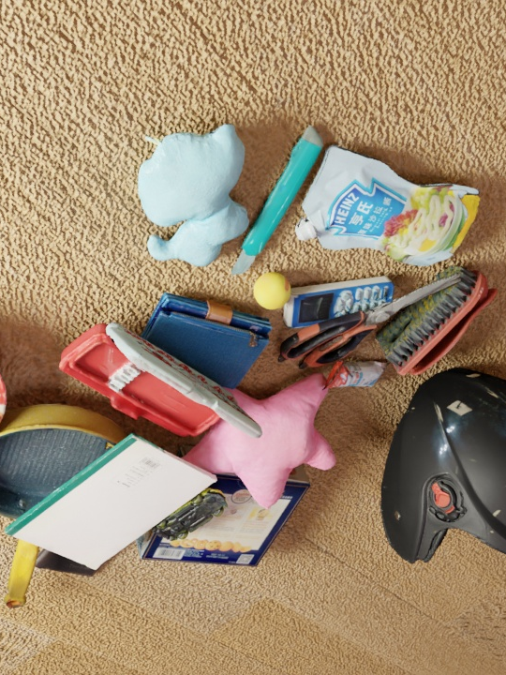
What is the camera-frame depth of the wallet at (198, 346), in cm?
95.6
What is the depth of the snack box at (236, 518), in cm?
114.8
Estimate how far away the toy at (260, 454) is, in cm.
104.8
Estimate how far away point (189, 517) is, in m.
1.053
